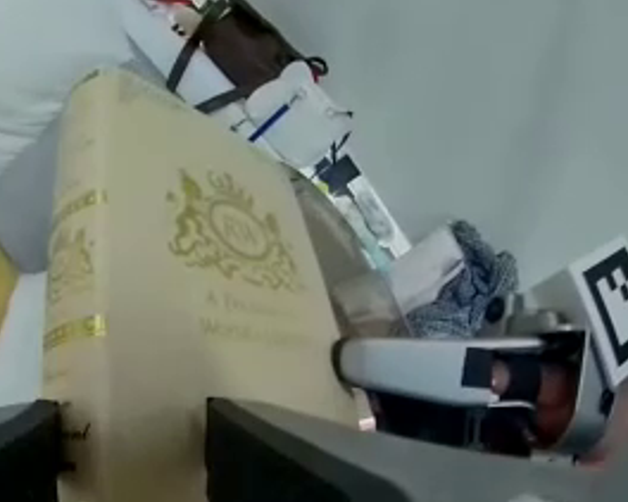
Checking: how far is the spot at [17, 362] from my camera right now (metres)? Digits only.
0.266
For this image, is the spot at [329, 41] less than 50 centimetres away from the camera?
no
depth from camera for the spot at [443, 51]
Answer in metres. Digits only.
0.995
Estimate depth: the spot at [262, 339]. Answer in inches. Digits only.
5.4
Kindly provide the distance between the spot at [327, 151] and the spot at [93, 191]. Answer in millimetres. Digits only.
867
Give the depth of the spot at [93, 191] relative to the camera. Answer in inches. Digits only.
4.1
